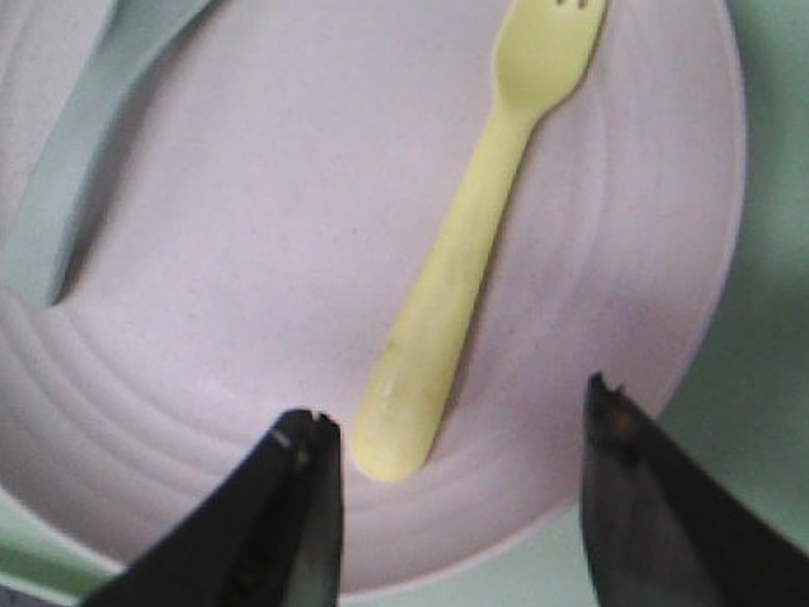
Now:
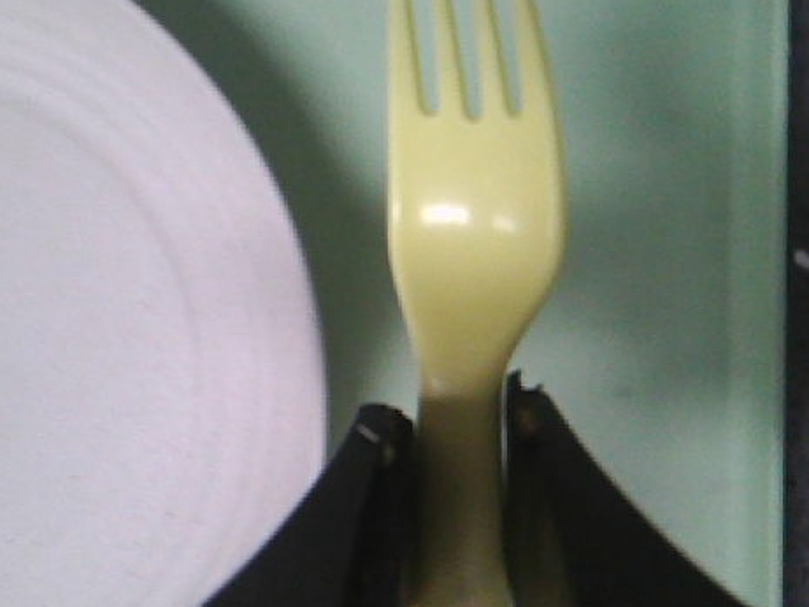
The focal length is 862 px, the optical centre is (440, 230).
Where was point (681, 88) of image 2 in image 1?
out of view
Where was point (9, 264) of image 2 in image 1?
[421, 71]
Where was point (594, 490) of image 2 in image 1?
on the gripper
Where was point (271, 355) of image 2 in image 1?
[637, 204]
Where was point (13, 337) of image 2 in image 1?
[405, 133]
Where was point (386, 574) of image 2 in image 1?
on the gripper
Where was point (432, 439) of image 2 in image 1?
moved
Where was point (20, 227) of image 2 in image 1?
[440, 44]
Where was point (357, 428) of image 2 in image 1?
on the gripper
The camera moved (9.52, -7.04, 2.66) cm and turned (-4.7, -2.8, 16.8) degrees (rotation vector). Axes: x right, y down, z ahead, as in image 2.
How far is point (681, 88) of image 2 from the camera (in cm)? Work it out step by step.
Same point in image 1: out of view, so can't triangulate
Depth ≈ 19.5 cm
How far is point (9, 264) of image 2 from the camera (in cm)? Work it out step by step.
Same point in image 1: (421, 71)
Lens distortion: small
Corrected for the turn = (421, 71) rotated by (4.7, 2.8, -16.8) degrees = (406, 4)
Disparity in x = 406 − 9 = 397 px
Pixels from centre = 406 − 440 = -34 px
Depth = (focal length × move right − pixels from centre × move ahead) / disparity = (862 × 9.52 − (-34) × 2.66) / 397 = (8206.24 − (-90.44)) / 397 = 8296.68 / 397 = 20.9 cm
